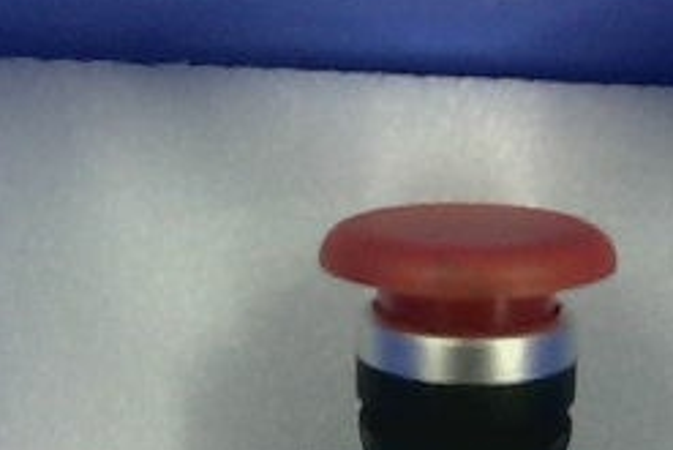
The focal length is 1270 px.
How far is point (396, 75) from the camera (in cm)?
18.9
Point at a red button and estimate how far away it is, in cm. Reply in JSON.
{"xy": [450, 265], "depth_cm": 15.7}
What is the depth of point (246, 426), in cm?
19.2
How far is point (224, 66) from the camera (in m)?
0.187
